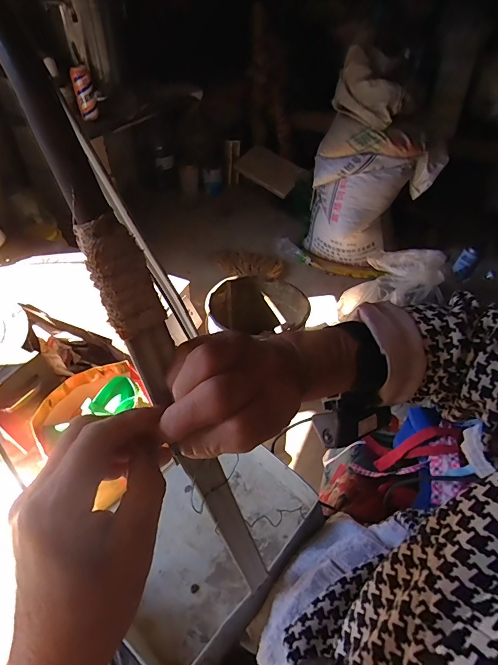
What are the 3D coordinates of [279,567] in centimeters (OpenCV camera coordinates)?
(3.5, 27.6, 42.7)

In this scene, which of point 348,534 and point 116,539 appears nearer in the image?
point 116,539

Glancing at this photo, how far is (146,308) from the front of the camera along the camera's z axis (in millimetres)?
193

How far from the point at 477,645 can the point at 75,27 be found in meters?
1.969

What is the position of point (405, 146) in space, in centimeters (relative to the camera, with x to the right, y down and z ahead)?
(67.8, -80.8, 157.3)

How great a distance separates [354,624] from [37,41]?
1.848 metres

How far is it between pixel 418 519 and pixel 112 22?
1919 mm

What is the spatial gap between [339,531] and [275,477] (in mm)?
139

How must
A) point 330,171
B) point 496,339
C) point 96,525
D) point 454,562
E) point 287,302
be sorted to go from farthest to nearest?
point 330,171 → point 287,302 → point 496,339 → point 454,562 → point 96,525

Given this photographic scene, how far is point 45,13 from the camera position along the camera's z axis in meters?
1.361

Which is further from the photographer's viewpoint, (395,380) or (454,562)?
(395,380)

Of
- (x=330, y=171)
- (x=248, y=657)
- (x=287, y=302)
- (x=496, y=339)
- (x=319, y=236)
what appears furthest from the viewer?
(x=319, y=236)

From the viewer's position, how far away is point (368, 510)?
613 millimetres

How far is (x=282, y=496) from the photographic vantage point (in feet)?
1.818

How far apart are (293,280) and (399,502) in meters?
1.409

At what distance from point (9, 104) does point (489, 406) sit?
1833mm

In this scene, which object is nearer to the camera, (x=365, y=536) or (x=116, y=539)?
(x=116, y=539)

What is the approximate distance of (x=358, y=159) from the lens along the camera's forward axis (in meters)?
1.598

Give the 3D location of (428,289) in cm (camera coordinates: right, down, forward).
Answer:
(56.3, -13.4, 113.8)

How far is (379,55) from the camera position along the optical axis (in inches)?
62.82

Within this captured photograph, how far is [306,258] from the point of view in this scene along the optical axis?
1949 mm

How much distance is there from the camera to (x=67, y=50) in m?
1.446

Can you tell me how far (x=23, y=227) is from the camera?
1.522 m
